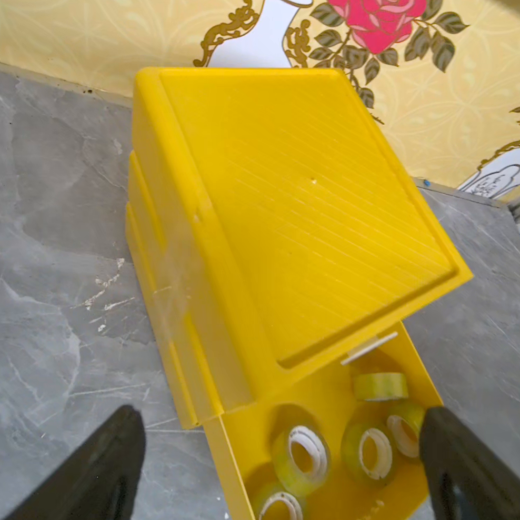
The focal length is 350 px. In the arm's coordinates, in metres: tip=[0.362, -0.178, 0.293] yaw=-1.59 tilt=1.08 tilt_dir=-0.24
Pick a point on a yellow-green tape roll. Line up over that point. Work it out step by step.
Yellow-green tape roll: pixel (385, 386)
Going straight down, the gripper lands at: (154, 455)
Gap right in the image ≈ 0.178 m
Gap up in the image ≈ 0.048 m
Image right, in the arm's axes = (cos(yaw), sin(yaw)) = (cos(-1.59), sin(-1.59)) = (-0.019, -1.000)
Image up, in the arm's axes = (-sin(yaw), cos(yaw)) = (1.000, -0.019)
Move = gap right * image right + gap up * image up = 0.178 * (-0.019, -1.000) + 0.048 * (1.000, -0.019) = (0.045, -0.179) m
Target = tip + move = (0.362, -0.178) + (0.045, -0.179) = (0.407, -0.357) m
Length of the move = sqrt(0.045^2 + (-0.179)^2) = 0.185 m
Already lined up (within 0.02 m)? 0.185 >= 0.02, so no
